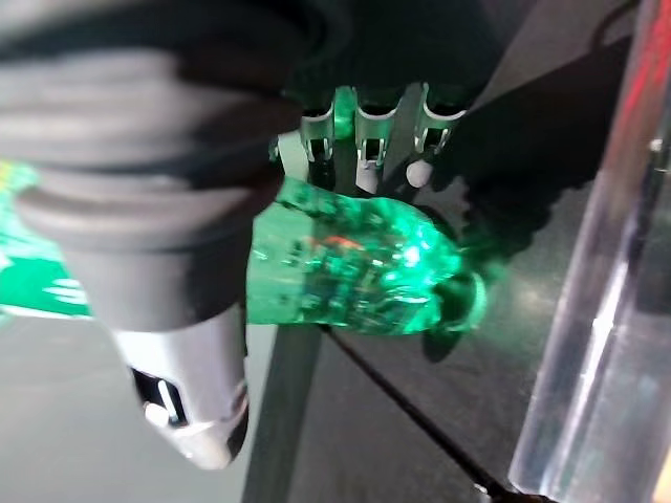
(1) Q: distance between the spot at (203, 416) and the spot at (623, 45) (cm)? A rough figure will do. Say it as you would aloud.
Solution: Seventeen centimetres
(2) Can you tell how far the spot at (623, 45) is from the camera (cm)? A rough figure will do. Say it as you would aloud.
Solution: Eleven centimetres
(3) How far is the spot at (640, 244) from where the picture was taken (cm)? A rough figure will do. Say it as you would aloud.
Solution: Ten centimetres
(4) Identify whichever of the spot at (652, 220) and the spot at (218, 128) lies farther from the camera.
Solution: The spot at (652, 220)
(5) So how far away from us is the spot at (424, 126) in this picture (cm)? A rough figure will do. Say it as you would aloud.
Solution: Fourteen centimetres
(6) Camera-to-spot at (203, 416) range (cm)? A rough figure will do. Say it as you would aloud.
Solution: Eight centimetres
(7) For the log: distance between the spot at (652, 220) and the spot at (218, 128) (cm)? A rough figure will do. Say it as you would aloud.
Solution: Twelve centimetres
